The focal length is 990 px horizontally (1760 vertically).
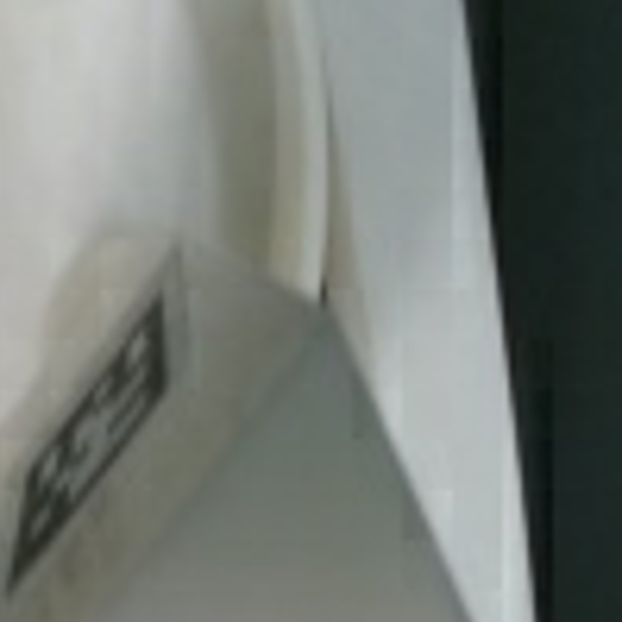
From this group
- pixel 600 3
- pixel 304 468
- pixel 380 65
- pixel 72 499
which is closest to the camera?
pixel 304 468

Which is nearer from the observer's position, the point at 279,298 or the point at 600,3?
the point at 279,298

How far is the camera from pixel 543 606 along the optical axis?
0.204 m

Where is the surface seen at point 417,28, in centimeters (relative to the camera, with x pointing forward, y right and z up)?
(14.7, 1.5, 2.3)

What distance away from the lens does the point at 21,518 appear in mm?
103

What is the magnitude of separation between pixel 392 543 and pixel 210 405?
0.054 feet

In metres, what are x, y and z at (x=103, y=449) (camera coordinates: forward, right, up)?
(0.097, -0.021, -0.008)

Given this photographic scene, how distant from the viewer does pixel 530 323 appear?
0.194 m

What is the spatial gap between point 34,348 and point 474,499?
73 mm

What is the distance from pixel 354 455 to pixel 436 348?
0.275 feet

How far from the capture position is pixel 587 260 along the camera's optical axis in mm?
195

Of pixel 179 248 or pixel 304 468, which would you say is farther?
pixel 179 248

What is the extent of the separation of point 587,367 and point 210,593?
0.455 feet

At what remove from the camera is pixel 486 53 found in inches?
7.21

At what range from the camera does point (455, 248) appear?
154mm

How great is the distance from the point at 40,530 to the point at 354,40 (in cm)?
6.7

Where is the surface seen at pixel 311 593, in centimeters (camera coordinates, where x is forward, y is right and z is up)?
(7.5, 0.0, -1.2)

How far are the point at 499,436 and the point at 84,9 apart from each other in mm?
76

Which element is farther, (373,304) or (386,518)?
(373,304)

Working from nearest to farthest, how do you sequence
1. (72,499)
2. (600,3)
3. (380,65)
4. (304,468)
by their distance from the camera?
(304,468)
(72,499)
(380,65)
(600,3)

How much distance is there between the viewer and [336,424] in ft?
0.240

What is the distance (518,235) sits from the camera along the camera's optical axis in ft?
0.625

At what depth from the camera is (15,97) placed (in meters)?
0.155
